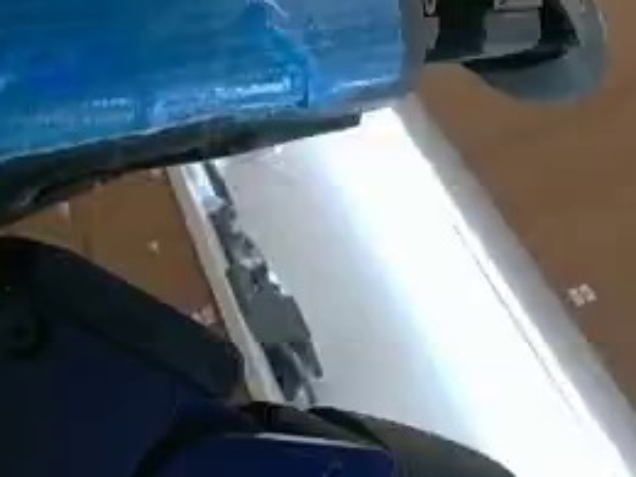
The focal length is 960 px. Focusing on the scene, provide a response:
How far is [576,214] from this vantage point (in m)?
2.28

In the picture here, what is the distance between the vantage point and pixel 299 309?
263.5 cm

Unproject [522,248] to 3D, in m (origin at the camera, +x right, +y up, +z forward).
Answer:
(0.494, -0.024, 2.279)

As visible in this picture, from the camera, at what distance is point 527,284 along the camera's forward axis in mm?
2286

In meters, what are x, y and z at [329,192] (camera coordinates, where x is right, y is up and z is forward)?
(0.039, 0.139, 2.922)

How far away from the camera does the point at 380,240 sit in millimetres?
2751

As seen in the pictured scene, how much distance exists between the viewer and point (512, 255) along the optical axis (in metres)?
2.32

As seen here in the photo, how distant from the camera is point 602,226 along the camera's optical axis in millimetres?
2239

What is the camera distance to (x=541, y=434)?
2244 millimetres

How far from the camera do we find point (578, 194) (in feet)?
7.59

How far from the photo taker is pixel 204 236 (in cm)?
251.9

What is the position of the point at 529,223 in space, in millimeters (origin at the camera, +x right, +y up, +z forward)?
(517, 35, 2307)
